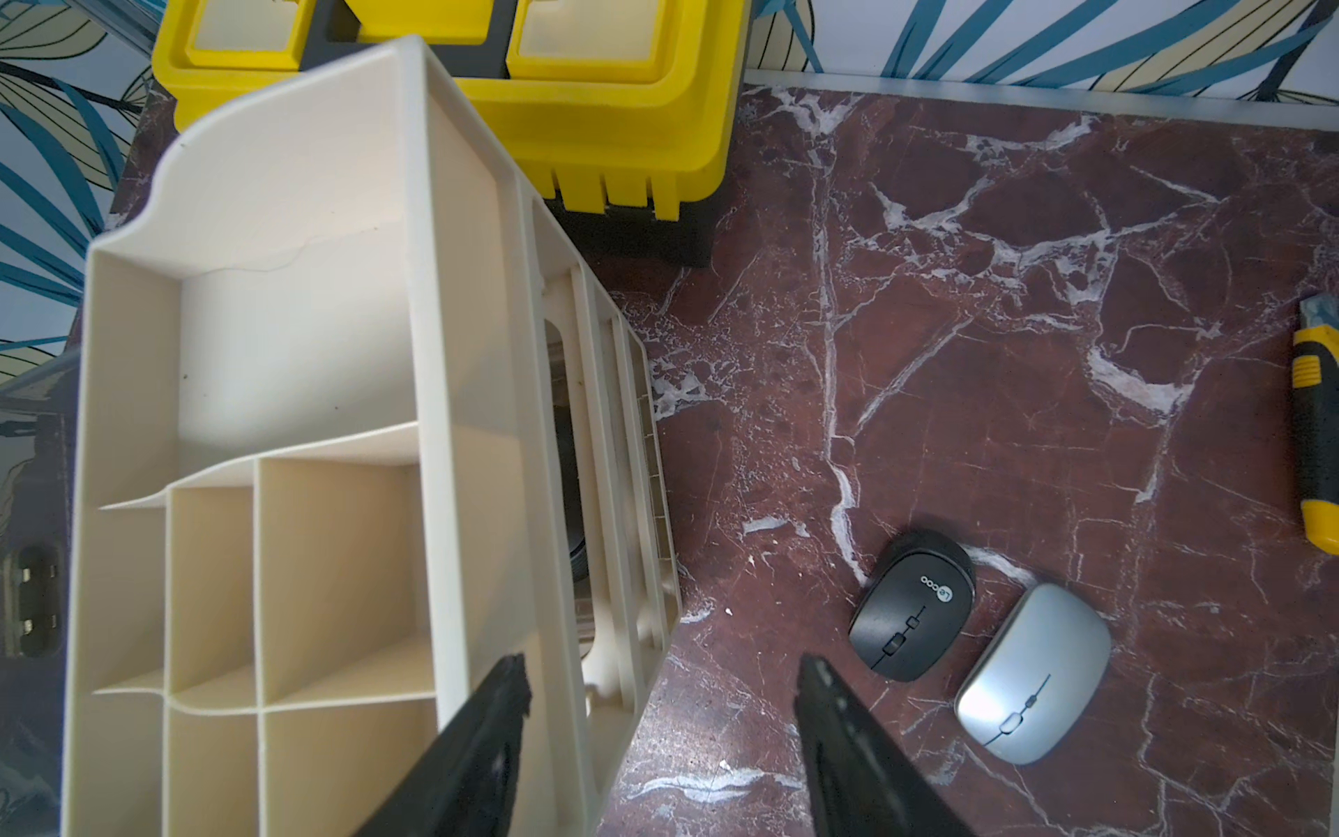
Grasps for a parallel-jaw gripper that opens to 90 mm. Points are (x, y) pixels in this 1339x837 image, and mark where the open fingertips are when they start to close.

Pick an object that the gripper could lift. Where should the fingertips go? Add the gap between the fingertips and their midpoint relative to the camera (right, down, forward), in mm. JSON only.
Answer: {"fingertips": [[995, 588], [1119, 658]], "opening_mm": 82, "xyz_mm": [272, 134, 320]}

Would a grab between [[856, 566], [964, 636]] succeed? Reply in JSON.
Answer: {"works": true}

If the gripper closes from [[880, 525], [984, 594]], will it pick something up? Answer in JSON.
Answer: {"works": true}

